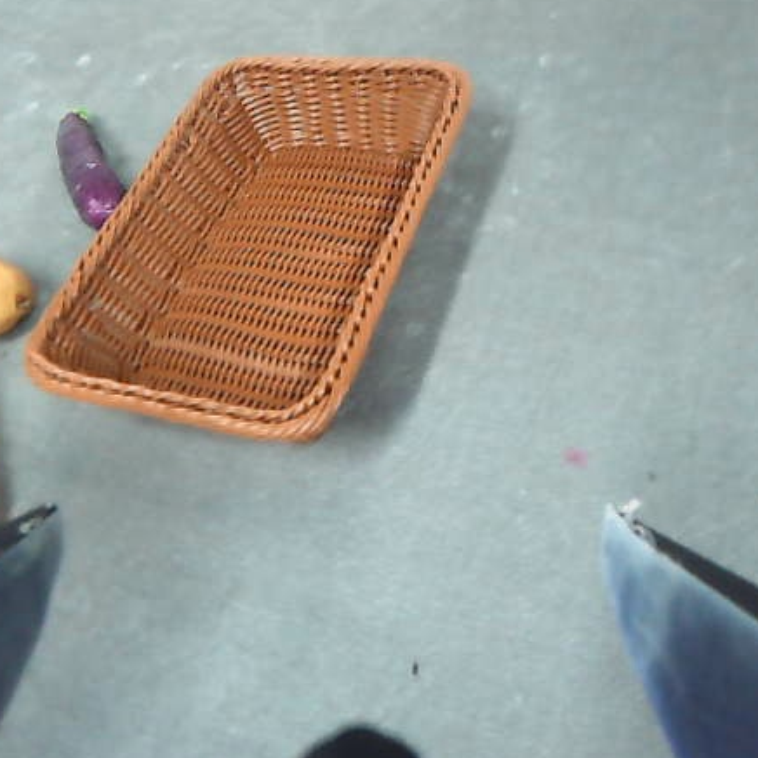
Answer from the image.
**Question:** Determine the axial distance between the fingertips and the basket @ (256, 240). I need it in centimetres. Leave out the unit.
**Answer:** 40.4

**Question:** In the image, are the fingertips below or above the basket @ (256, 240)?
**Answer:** below

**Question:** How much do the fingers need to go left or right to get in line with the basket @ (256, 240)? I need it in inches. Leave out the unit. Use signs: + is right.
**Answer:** -2.4

